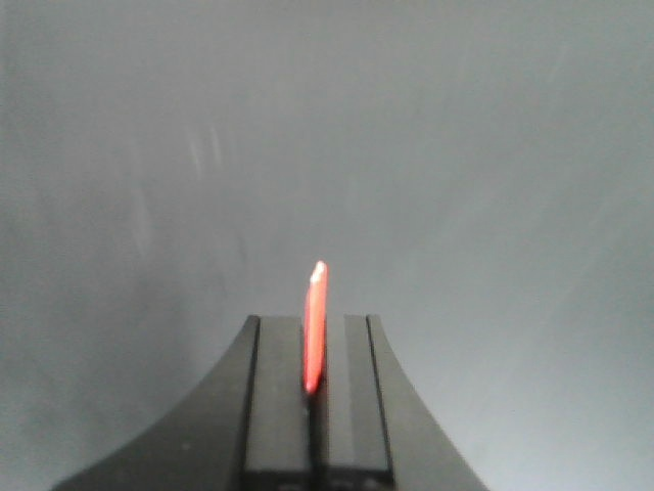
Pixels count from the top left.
**Question:** Need depth of pixel (533, 232) from the camera. I need it in inches. Leave out the unit.
**Answer:** 10.5

**Question:** the depth at pixel (423, 445) in inches? Leave out the unit.
**Answer:** 2.9

**Question:** Answer this for the image: pixel (333, 18) closer to the camera than pixel (295, 149)?
**Answer:** No.

**Question:** Pixel (501, 16) or pixel (133, 297): which one is nearer the camera?
**Answer:** pixel (133, 297)

**Question:** Would you say pixel (383, 134) sits under 30 inches away from the camera?
**Answer:** Yes.

